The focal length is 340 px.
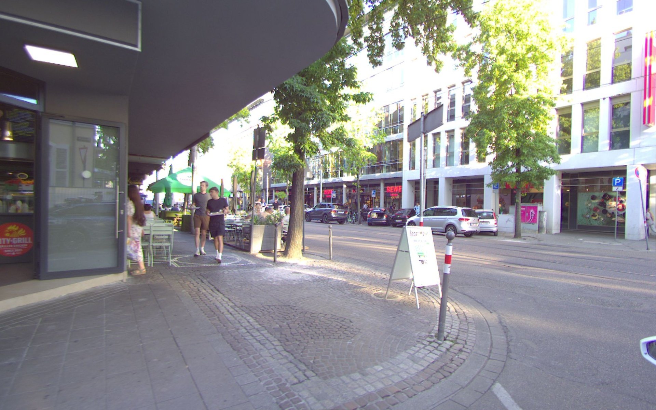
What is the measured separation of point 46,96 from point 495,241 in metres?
14.8

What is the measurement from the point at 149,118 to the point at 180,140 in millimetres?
3265

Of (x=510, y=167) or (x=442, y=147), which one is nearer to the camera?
(x=510, y=167)

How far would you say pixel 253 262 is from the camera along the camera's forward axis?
308 inches

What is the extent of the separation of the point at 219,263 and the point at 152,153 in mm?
10763

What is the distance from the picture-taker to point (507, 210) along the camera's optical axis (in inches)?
882

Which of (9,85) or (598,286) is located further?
(598,286)

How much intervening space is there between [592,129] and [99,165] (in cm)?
2357

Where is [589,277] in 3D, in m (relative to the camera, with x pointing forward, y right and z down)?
(7.27, 5.60, 1.47)

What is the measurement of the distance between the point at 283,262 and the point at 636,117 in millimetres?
20299

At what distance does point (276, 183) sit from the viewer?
175 feet

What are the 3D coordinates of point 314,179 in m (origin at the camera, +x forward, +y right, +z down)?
(43.95, -2.08, -3.55)

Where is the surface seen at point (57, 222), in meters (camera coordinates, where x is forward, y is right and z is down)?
(5.07, -4.11, 0.21)

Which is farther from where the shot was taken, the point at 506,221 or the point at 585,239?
the point at 506,221

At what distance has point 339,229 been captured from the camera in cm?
1871

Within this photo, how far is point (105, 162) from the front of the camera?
211 inches

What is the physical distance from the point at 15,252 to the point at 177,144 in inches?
307

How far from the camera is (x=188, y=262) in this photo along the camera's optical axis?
7.26 metres

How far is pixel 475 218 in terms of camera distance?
1833 centimetres

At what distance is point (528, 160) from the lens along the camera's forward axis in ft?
58.1

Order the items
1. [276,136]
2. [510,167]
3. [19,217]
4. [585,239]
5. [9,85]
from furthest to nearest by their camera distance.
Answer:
1. [276,136]
2. [510,167]
3. [585,239]
4. [19,217]
5. [9,85]

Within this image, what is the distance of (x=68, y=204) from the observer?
5.15 m

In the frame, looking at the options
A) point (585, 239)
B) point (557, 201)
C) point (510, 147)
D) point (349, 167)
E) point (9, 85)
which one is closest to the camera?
point (9, 85)
